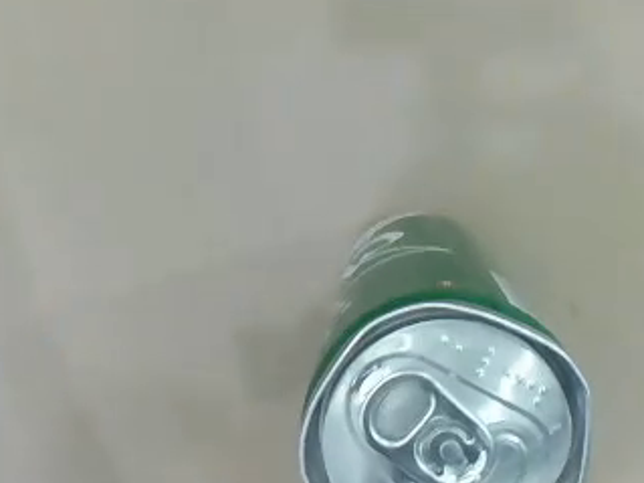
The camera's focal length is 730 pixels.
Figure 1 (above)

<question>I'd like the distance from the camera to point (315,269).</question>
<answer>259 millimeters</answer>
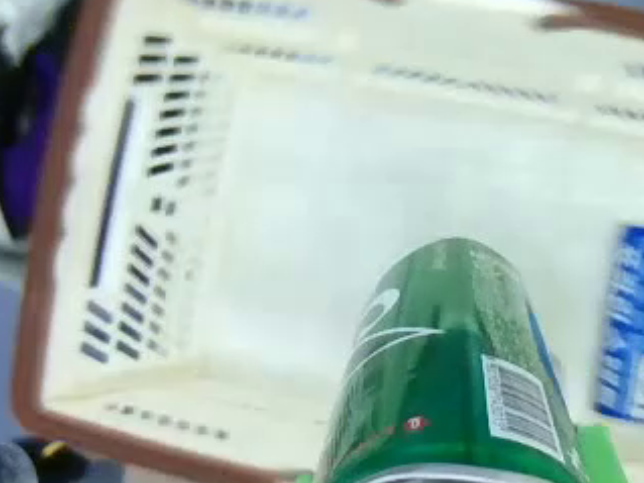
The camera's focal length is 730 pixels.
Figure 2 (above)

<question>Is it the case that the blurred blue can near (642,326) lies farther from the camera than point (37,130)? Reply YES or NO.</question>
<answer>NO</answer>
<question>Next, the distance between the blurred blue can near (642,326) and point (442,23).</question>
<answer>236 millimeters</answer>
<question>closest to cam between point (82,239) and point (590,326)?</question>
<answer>point (82,239)</answer>
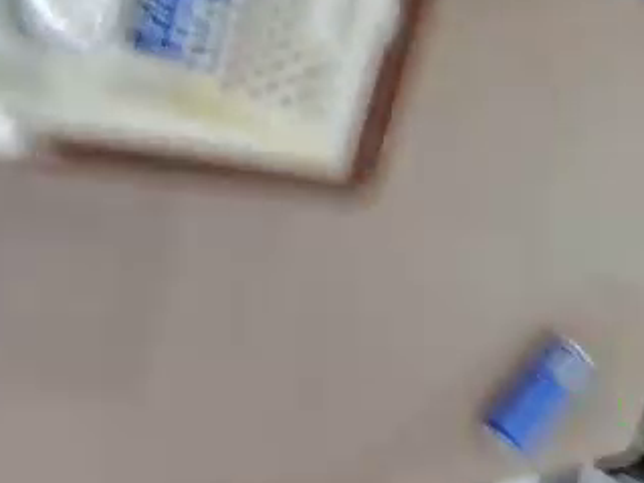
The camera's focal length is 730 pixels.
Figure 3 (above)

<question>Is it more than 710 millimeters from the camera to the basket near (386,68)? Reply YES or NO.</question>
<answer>NO</answer>
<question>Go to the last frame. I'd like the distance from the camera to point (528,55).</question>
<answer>635 millimeters</answer>
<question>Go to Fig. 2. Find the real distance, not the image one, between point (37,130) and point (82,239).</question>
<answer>595 millimeters</answer>
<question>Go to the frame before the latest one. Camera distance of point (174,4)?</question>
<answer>411 millimeters</answer>
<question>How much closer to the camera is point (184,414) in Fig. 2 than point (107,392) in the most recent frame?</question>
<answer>101 millimeters</answer>
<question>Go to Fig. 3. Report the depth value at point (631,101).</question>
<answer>740 millimeters</answer>
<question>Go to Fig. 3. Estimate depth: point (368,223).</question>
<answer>597 millimeters</answer>
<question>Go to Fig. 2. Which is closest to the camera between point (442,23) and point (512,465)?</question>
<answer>point (512,465)</answer>
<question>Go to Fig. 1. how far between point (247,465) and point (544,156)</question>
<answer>162 millimeters</answer>
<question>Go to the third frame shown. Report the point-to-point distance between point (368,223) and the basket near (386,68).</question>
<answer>289 millimeters</answer>
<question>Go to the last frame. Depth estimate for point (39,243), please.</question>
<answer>456 millimeters</answer>
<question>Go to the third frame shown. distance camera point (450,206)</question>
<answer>641 millimeters</answer>
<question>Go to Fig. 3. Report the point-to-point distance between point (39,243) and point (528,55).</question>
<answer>445 millimeters</answer>
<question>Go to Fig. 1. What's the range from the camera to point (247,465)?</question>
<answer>277 millimeters</answer>
